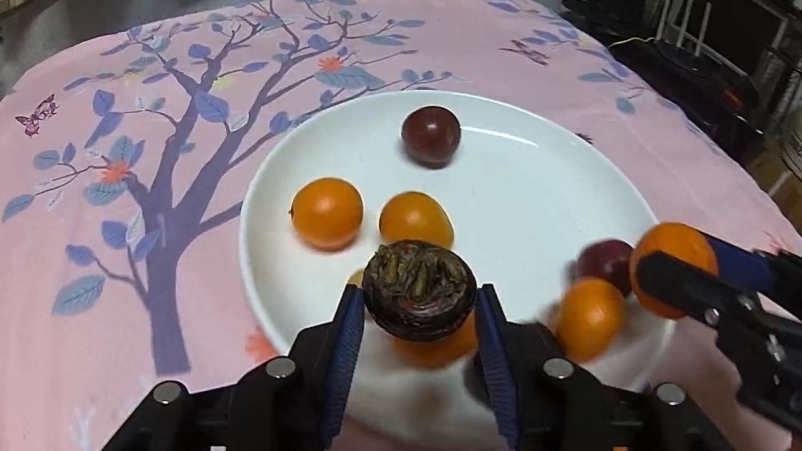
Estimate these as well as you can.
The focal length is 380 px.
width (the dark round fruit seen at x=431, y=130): 4.0 cm
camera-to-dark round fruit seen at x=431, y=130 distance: 25.3 cm
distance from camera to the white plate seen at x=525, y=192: 26.7 cm
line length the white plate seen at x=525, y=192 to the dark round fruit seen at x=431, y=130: 8.0 cm
